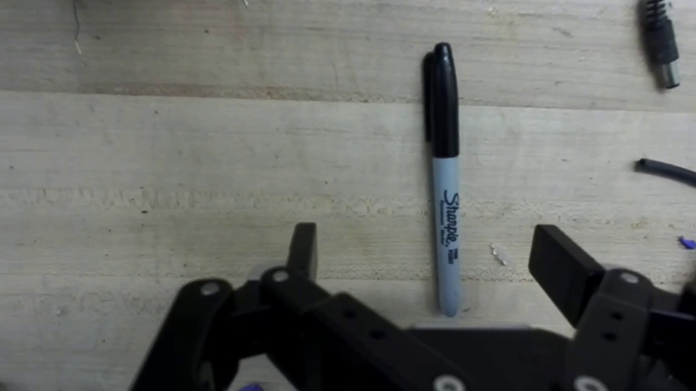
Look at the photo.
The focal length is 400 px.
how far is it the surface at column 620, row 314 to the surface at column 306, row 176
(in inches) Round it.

5 inches

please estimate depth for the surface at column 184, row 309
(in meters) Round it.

0.10 meters

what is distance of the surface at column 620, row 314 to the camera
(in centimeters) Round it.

9 centimeters

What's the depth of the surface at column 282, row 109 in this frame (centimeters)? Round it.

19 centimeters

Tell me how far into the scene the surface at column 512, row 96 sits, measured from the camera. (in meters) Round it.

0.19 meters

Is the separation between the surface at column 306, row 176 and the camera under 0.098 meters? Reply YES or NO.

NO

